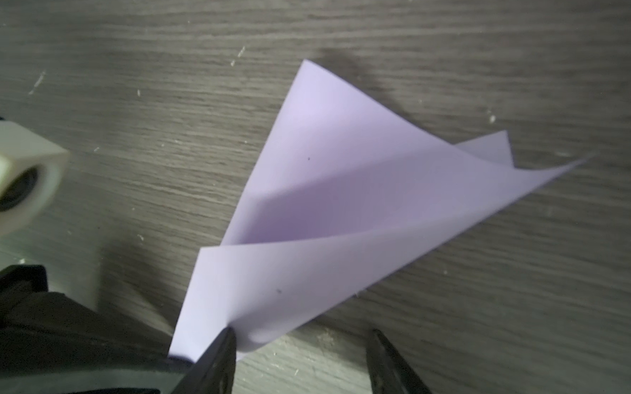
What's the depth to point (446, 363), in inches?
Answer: 3.5in, roughly.
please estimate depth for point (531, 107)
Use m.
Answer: That's 0.078m.
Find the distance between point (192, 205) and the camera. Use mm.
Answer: It's 113mm away.
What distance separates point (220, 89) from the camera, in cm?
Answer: Maybe 10.4cm.
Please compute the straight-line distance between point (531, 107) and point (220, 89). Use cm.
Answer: 11.3cm or so.
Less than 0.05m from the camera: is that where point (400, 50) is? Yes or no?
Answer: no
